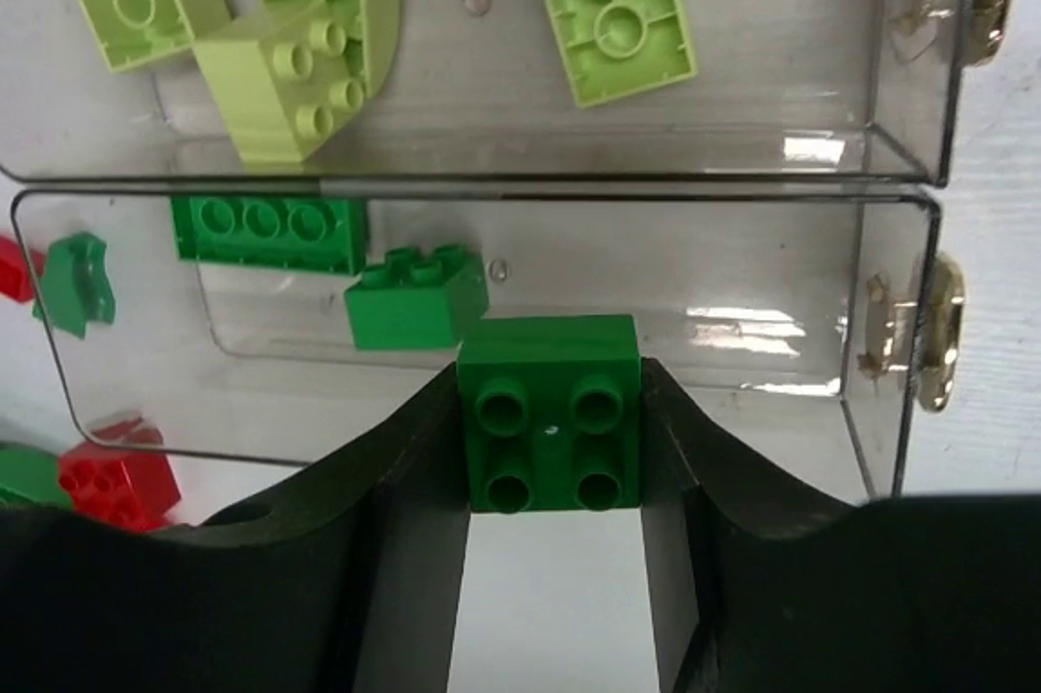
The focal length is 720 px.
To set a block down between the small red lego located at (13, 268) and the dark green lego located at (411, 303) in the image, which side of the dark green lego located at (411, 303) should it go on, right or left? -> left
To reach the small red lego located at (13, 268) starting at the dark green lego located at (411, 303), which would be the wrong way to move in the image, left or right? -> right
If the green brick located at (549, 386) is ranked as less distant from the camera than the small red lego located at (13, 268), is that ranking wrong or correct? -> correct
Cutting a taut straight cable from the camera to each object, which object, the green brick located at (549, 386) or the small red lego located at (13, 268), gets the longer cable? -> the small red lego
